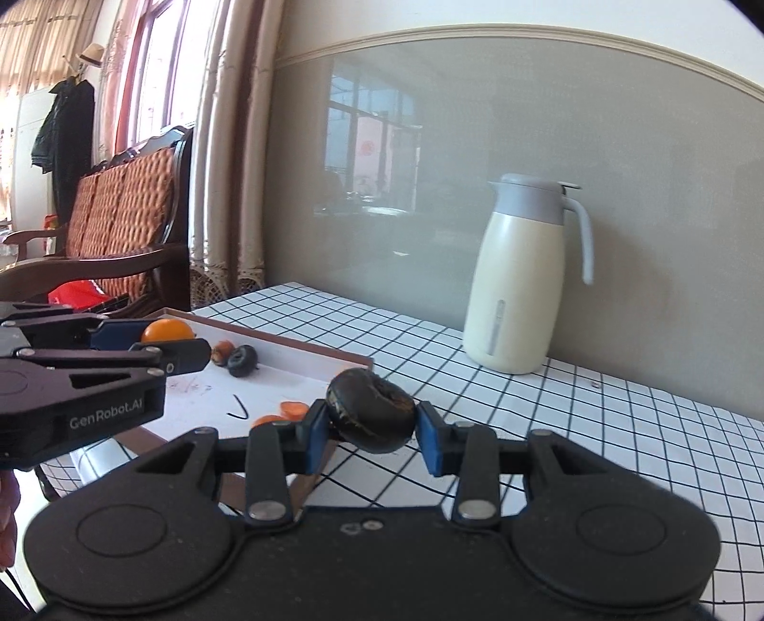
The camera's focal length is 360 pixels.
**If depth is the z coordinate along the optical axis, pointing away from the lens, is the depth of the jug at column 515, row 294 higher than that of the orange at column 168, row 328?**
Yes.

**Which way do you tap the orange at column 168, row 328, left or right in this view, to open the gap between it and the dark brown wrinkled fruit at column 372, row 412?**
Left.

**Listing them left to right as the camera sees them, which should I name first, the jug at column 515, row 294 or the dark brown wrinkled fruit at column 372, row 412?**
The dark brown wrinkled fruit.

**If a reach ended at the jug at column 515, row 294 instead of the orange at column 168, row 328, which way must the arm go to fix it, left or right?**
Left.

